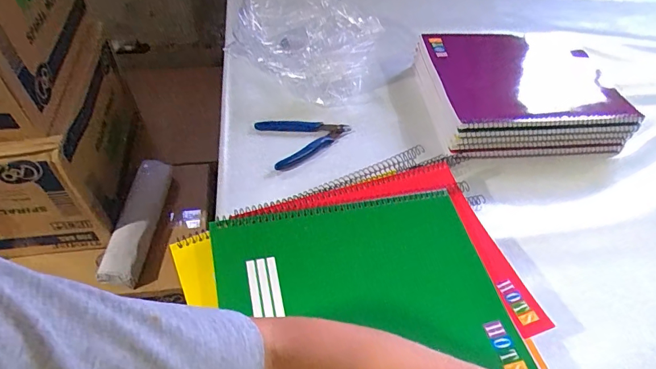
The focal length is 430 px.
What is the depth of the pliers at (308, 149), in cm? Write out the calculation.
Edge pixels: (254, 127), (350, 127)
Actual size across the line of sight ~ 12.8 cm
Apparent size = 350 - 254 = 96 px
Distance = focal length * actual size / apparent size = 430 * 12.8 / 96 = 57.3 cm
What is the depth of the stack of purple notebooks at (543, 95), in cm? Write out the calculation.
Edge pixels: (430, 115), (645, 117)
Actual size across the line of sight ~ 30.7 cm
Apparent size = sqrt((645 - 430)**2 + (117 - 115)**2) = 215 px
Distance = focal length * actual size / apparent size = 430 * 30.7 / 215 = 61.4 cm
